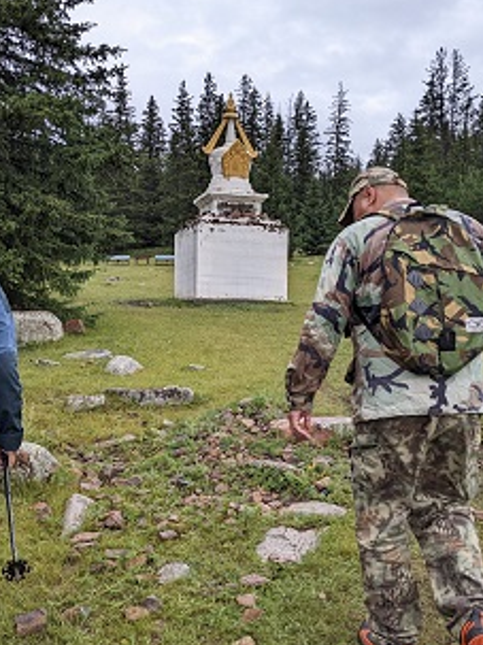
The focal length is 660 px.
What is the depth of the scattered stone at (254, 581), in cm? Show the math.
Opposite edges: (240, 582), (268, 578)
Real size ≈ 16.6 cm
Size in pixels = √((268 − 240)² + (582 − 578)²) = 28 px
Distance from the camera = focal length × real size / size in pixels = 660 × 16.6 / 28 = 391.3 cm
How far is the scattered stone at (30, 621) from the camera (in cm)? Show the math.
Opposite edges: (14, 622), (47, 622)
Real size ≈ 17.4 cm
Size in pixels = 47 − 14 = 33 px
Distance from the camera = focal length × real size / size in pixels = 660 × 17.4 / 33 = 348.0 cm
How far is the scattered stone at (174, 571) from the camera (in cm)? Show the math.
Opposite edges: (157, 578), (190, 567)
Real size ≈ 21.1 cm
Size in pixels = √((190 − 157)² + (578 − 567)²) = 35 px
Distance from the camera = focal length × real size / size in pixels = 660 × 21.1 / 35 = 397.9 cm
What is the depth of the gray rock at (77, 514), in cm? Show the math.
Opposite edges: (83, 495), (63, 536)
Real size ≈ 33.6 cm
Size in pixels = √((83 − 63)² + (536 − 495)²) = 46 px
Distance from the camera = focal length × real size / size in pixels = 660 × 33.6 / 46 = 482.1 cm
